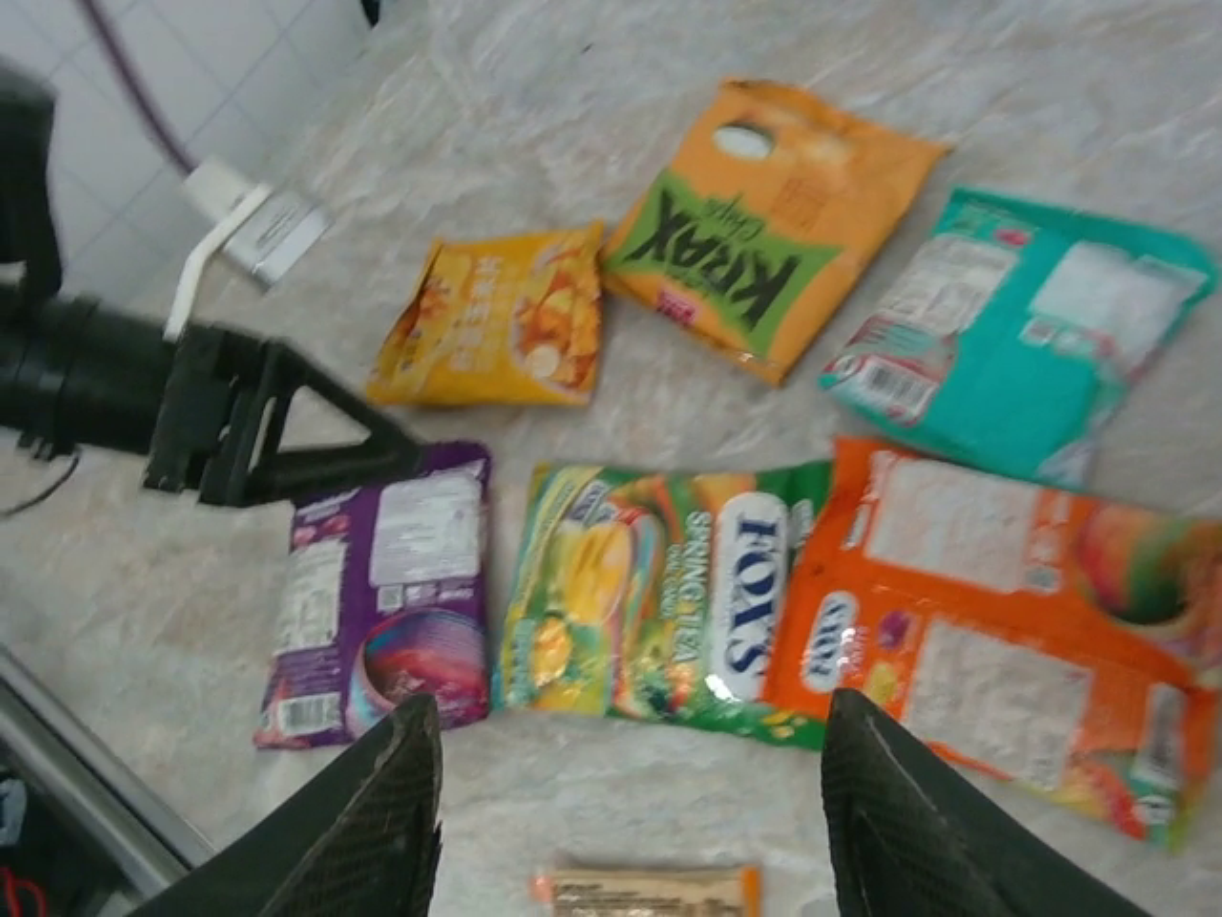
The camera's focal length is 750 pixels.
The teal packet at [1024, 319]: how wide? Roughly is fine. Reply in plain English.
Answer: Probably around 12 cm.
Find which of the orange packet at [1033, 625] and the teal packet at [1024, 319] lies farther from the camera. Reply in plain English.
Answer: the teal packet
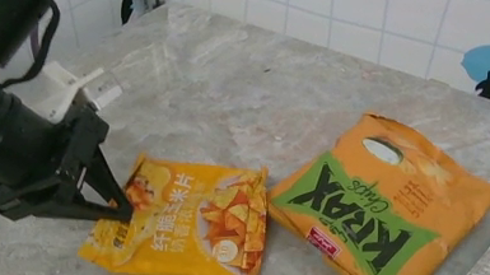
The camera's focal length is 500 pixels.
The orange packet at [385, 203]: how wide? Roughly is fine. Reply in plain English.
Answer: Probably around 14 cm.
